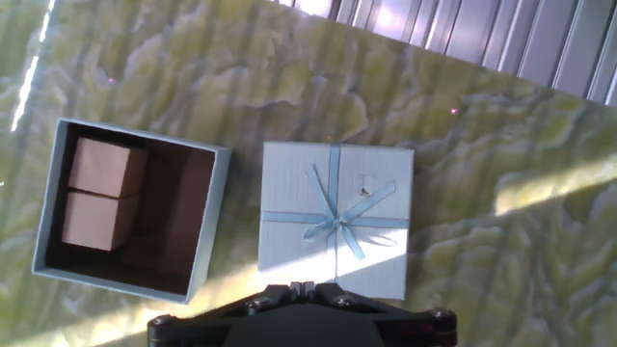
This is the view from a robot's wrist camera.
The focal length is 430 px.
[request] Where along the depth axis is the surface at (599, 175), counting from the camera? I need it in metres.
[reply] 0.448 metres.
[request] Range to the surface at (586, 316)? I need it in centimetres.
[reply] 46.1 centimetres.
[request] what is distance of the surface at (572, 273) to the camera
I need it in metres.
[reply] 0.456 metres.
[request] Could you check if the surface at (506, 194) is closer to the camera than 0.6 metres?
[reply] Yep.
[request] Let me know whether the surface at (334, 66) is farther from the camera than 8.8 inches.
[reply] Yep.
